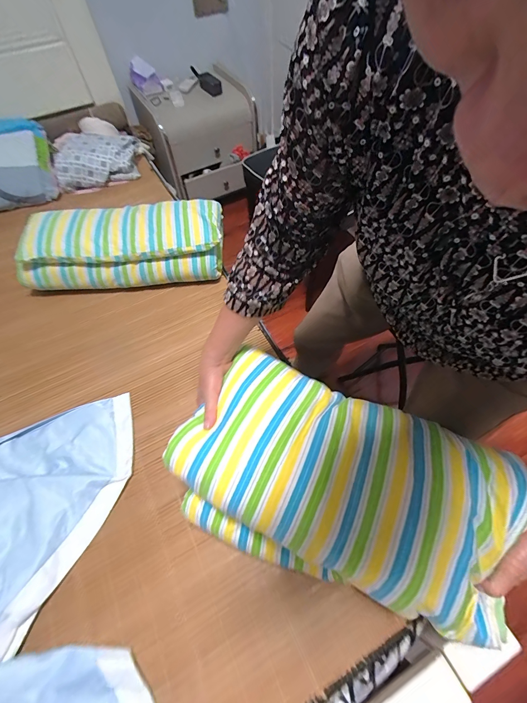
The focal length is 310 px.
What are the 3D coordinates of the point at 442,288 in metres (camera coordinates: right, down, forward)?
(0.166, -0.059, 0.288)

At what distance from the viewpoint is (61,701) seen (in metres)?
0.440

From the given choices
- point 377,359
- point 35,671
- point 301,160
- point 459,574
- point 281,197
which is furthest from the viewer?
point 377,359

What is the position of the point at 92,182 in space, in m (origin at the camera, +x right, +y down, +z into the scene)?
(-0.608, -0.600, 1.107)

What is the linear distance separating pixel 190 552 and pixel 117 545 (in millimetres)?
129

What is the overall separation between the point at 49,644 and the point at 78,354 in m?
0.541

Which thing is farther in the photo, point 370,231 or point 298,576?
point 298,576

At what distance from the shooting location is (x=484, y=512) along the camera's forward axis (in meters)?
0.393

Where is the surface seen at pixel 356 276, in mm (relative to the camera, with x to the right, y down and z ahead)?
(176, -142, 587)

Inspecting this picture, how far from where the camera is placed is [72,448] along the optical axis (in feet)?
2.070

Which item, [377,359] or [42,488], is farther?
[377,359]

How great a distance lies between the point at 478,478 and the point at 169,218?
2.748 feet

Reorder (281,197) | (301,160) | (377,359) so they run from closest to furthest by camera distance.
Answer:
(301,160) < (281,197) < (377,359)

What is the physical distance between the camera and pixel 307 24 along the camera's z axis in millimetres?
215

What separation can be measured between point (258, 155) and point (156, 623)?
134.6cm

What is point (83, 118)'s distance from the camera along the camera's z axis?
1.138 meters

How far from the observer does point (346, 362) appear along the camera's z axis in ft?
3.603

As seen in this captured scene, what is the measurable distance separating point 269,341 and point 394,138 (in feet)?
1.943

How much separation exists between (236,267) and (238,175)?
1.330m

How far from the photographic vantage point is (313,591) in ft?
1.667

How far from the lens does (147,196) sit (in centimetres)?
121.7

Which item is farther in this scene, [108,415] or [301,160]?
[108,415]

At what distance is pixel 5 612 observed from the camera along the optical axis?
0.485 m
